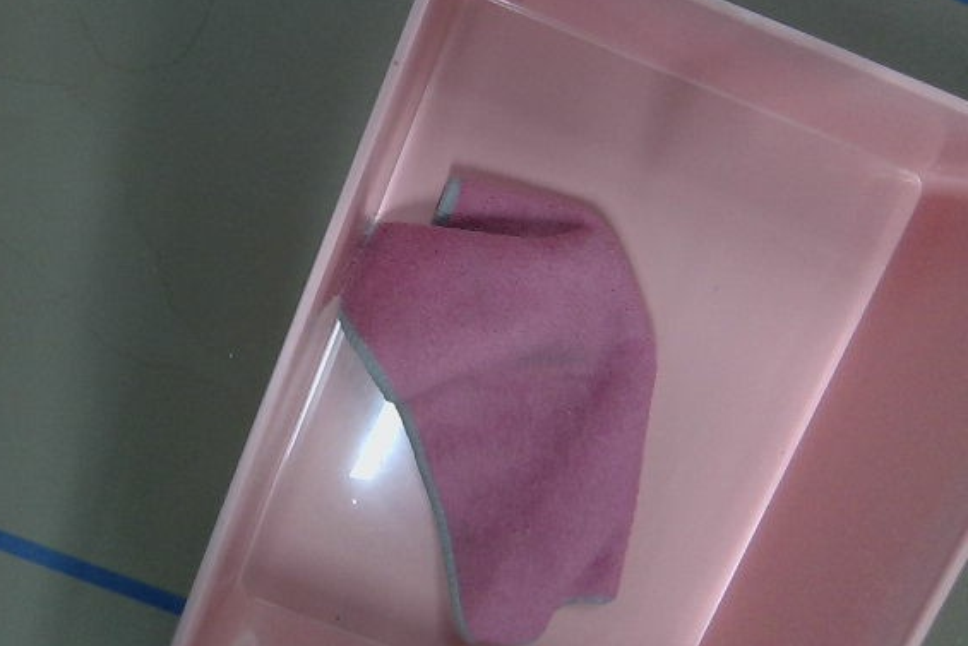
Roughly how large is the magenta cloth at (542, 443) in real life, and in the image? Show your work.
True span ~ 20.7 cm
Edges: (446, 188), (602, 600)
Apparent span = sqrt((602 - 446)**2 + (600 - 188)**2) = 441 px
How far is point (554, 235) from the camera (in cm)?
34.6
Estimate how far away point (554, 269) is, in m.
0.336
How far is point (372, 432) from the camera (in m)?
0.369
